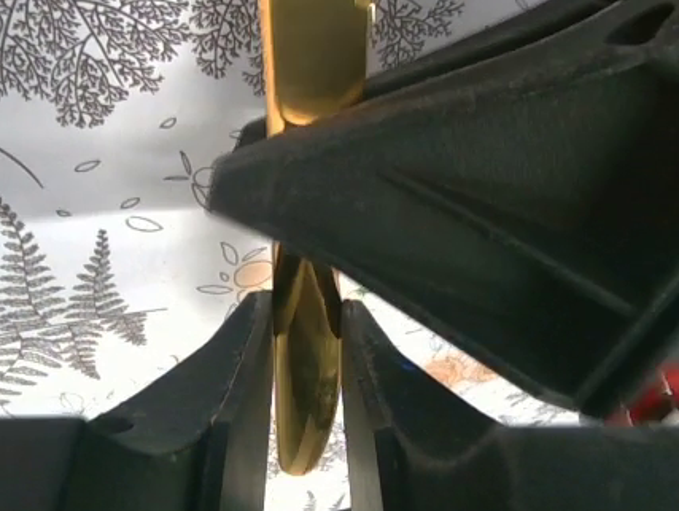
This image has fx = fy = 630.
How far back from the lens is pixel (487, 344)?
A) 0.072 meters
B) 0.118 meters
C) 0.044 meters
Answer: B
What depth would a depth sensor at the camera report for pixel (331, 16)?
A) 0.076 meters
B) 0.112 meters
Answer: B
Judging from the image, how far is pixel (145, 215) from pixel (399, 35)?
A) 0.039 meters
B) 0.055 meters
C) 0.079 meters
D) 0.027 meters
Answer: C
